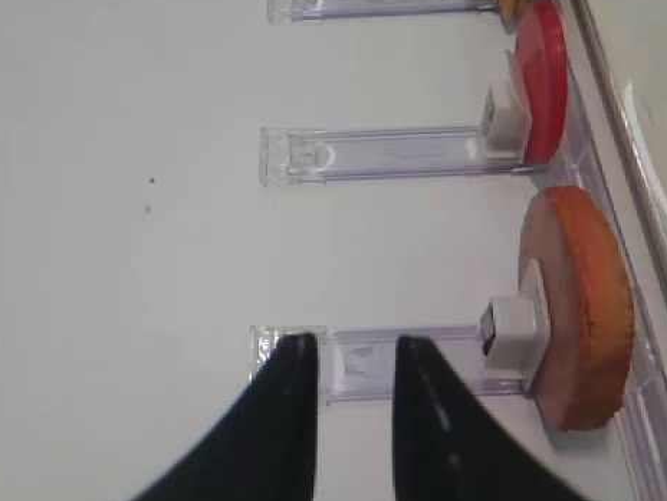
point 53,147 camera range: 38 centimetres.
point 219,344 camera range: 32 centimetres.
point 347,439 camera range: 30 centimetres.
